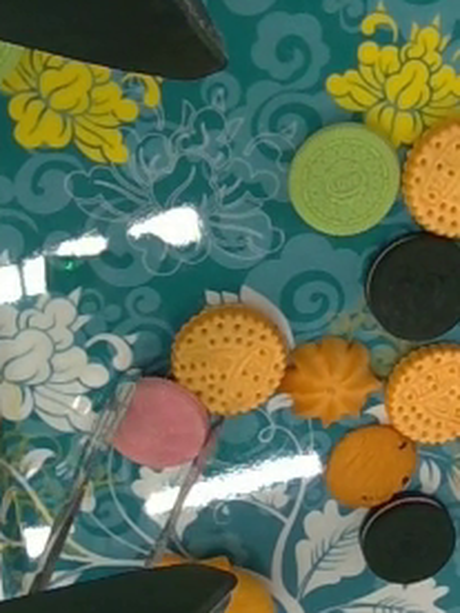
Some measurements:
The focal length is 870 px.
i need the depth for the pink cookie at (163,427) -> It's 36.8 centimetres away.
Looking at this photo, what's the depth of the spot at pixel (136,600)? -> Depth: 13.0 centimetres.
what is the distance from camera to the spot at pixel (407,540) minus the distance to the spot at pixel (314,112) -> Close to 6.5 centimetres.
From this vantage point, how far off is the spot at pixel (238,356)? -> That's 36.1 centimetres.
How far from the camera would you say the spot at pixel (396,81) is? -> 33.6 centimetres from the camera.
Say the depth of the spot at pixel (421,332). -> I'd estimate 36.4 centimetres.
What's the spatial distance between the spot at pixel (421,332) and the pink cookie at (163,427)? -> Roughly 11.6 centimetres in a straight line.
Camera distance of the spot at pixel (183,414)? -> 36.4 centimetres from the camera.
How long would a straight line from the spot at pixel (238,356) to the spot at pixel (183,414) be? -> It's about 3.3 centimetres.
